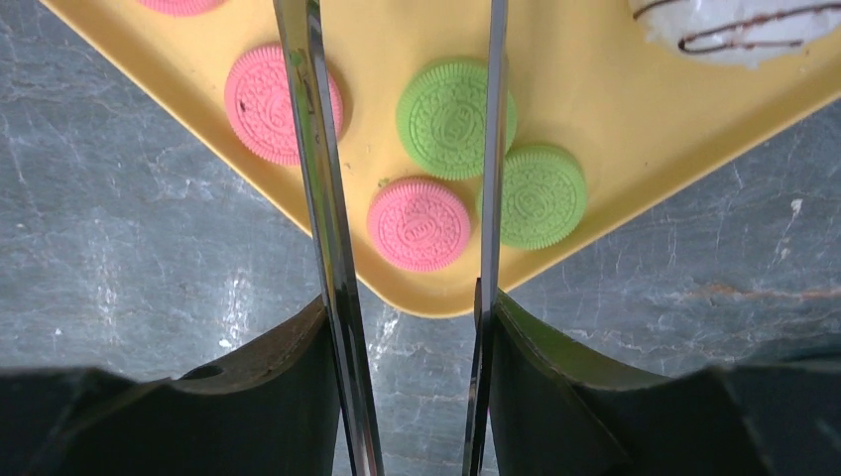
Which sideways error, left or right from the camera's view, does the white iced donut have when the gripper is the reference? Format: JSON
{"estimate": "right"}

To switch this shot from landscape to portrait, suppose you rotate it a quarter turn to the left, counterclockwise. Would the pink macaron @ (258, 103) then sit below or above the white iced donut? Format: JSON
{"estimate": "below"}

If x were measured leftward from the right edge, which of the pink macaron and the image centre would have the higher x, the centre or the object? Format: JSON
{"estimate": "the object"}

